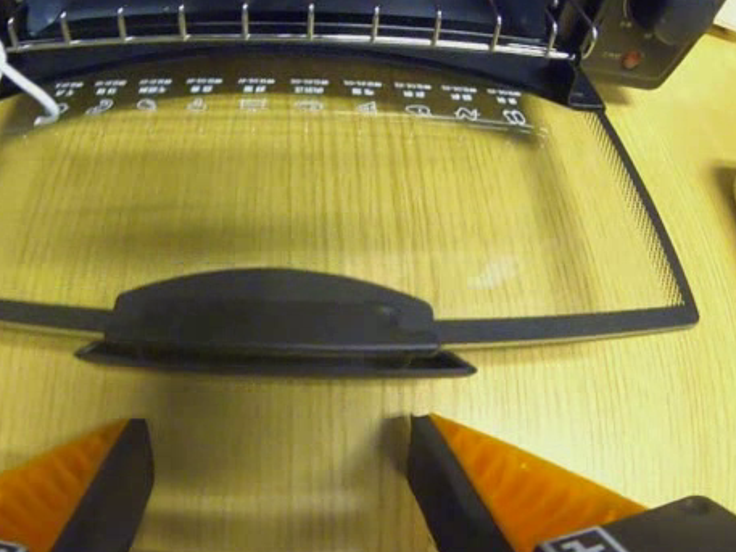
- Give me the range from the camera to point 646,411. Tell me briefly.
- Depth: 0.170 meters.
- Which is nearer to the camera, would you say: point 643,486 or point 437,21? Tell me briefly.
- point 643,486
- Give the 3D distance separating point 561,490 and point 176,541. Tell me briefly.
- Around 0.110 meters, point to point.
